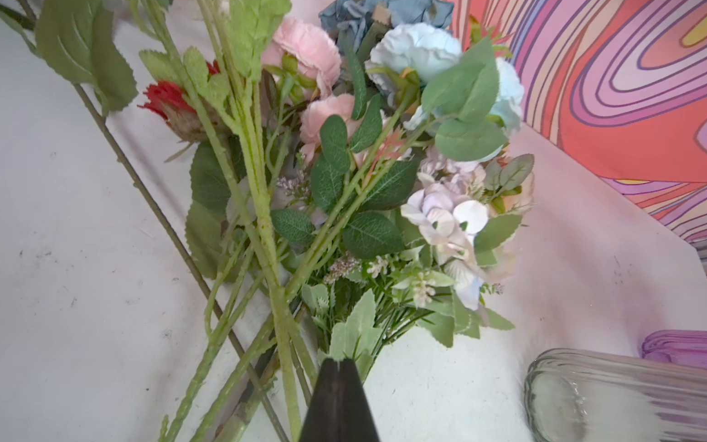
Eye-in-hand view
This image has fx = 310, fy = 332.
Input: What's the distance from my viewpoint to the spot at [455, 283]? Use meters. Roughly is fine.
Output: 0.19
Input: ok so the spot at [595, 420] and the spot at [69, 328], which one is further away from the camera in this shot
Output: spot at [595, 420]
Input: If I'm looking through this camera, how far away is the spot at [98, 174]? Use meters. Roughly is fine.
Output: 0.19
Input: How far into the scene is the spot at [536, 201], counting from the camera? Use meters. Roughly is fine.
Output: 0.45
Input: How far back from the lens is the spot at [52, 100]? Use meters. Roughly is fine.
Output: 0.20
Input: i need the depth for the spot at [2, 210]
Use meters. Roughly is fine.
Output: 0.17
